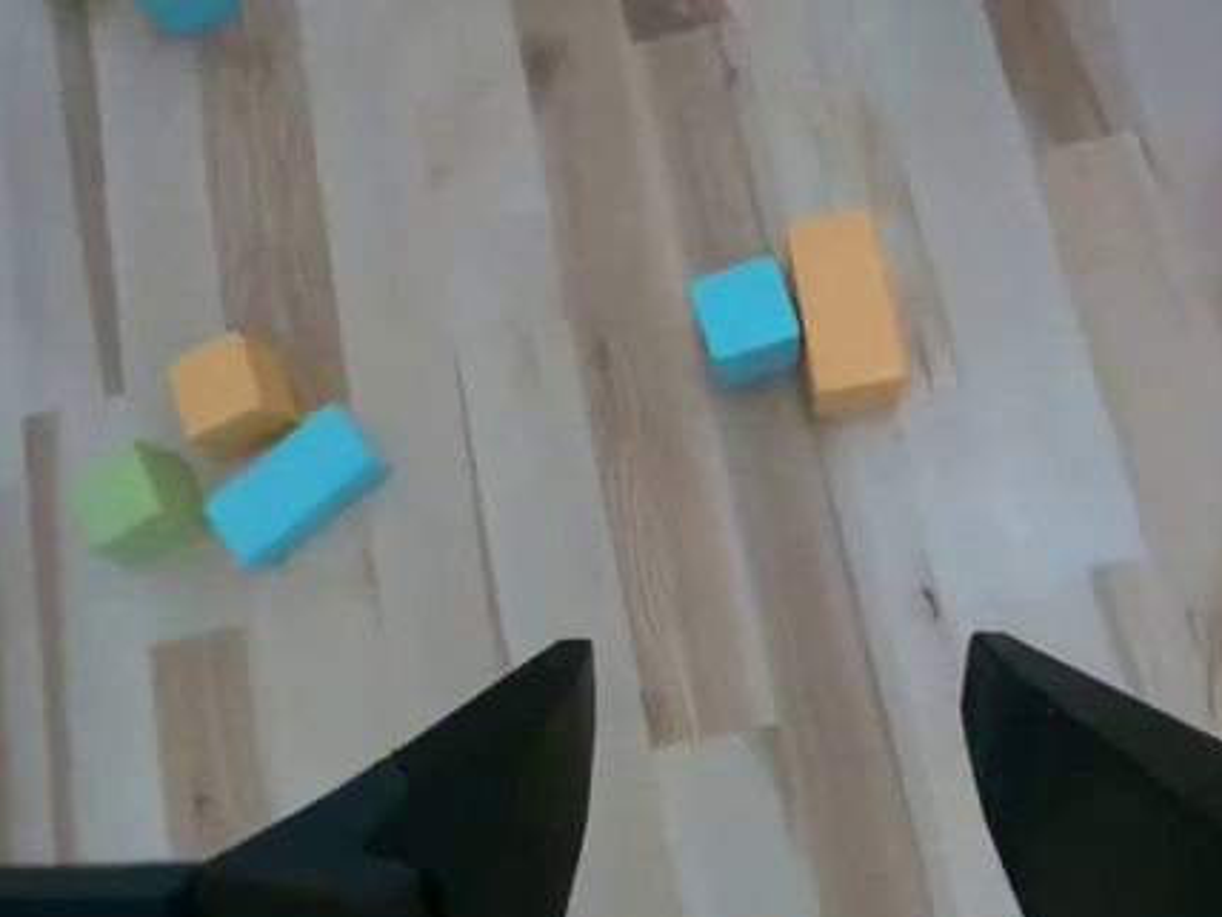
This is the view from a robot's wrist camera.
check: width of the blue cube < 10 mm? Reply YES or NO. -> NO.
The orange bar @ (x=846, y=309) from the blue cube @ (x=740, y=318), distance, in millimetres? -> 34
